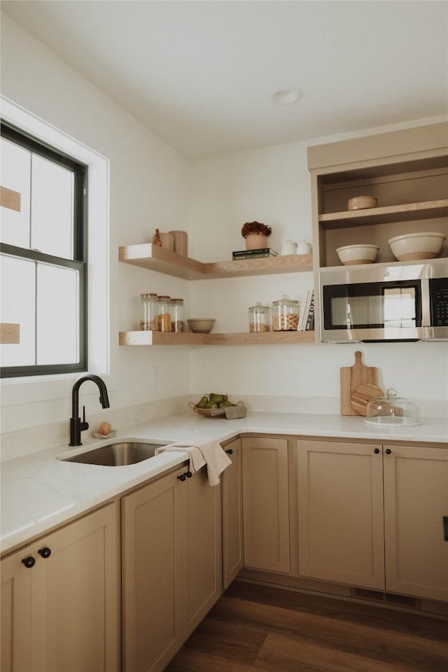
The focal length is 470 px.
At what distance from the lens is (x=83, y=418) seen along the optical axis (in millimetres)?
2238

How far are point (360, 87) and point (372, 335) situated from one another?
4.32ft

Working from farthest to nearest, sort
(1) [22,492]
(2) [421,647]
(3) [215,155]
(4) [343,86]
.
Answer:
(3) [215,155], (4) [343,86], (2) [421,647], (1) [22,492]

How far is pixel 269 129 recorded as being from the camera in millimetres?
2982

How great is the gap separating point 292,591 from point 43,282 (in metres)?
2.06

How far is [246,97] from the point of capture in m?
2.60

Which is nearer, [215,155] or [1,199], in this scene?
[1,199]

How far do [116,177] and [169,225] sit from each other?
0.62 m

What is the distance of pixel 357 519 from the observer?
7.73ft

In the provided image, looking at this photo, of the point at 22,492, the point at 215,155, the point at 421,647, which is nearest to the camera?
the point at 22,492

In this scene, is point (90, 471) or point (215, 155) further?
point (215, 155)

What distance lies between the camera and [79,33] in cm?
204

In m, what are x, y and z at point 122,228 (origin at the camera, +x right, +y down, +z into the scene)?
(-0.57, -0.60, 2.64)

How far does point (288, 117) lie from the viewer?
282cm

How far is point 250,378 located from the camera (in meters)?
3.22

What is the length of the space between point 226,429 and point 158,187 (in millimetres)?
1600

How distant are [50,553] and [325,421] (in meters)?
1.76

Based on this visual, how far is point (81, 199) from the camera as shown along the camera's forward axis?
2.53 metres

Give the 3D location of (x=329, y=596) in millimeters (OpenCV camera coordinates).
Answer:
(551, 1363, 2477)

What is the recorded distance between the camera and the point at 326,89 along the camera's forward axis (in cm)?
252

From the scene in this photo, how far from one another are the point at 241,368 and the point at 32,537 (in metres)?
2.13

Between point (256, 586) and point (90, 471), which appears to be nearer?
point (90, 471)

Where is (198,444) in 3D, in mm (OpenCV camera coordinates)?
(-112, 472, 2070)
